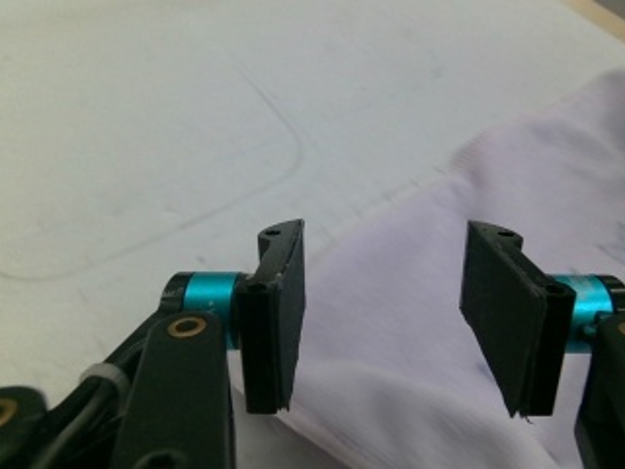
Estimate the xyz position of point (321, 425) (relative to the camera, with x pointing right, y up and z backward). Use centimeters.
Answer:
(0.3, -6.4, -14.3)

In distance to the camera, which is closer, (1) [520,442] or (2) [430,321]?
(1) [520,442]

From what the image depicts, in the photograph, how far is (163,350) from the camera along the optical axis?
0.211ft

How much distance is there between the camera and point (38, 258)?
0.557ft

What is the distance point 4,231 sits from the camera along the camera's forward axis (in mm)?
174

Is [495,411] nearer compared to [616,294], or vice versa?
[616,294]

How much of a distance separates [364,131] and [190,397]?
0.202 meters

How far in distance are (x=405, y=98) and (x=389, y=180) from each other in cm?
7.2

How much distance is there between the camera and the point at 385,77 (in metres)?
0.269

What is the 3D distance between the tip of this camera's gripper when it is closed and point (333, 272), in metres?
0.071

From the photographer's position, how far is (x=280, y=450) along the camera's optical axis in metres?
0.142

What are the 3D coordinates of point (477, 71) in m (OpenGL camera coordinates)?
(0.117, 0.115, -0.290)

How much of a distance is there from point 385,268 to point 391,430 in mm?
72

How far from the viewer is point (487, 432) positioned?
0.457ft

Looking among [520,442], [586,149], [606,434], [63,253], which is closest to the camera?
[606,434]

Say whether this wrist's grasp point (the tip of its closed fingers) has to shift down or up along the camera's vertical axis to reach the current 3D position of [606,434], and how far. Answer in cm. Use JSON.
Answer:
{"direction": "down", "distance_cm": 2.5}

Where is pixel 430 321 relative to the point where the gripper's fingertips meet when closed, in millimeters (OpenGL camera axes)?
(32, -29, -63)

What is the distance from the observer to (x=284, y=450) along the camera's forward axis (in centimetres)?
14.2

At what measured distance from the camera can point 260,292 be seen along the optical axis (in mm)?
75

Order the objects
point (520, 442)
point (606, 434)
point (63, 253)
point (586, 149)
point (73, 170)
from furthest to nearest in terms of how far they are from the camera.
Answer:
point (586, 149), point (73, 170), point (63, 253), point (520, 442), point (606, 434)

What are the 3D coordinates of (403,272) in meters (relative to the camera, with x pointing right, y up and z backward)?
(0.041, -0.017, -0.187)

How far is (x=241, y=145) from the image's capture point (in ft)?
0.715

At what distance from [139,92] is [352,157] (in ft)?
0.385

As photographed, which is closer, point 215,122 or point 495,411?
point 495,411

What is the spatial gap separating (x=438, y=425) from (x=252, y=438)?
62 mm

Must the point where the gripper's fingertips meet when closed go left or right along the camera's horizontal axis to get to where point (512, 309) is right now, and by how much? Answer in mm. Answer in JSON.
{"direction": "right", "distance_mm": 20}

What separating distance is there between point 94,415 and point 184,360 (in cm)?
1.5
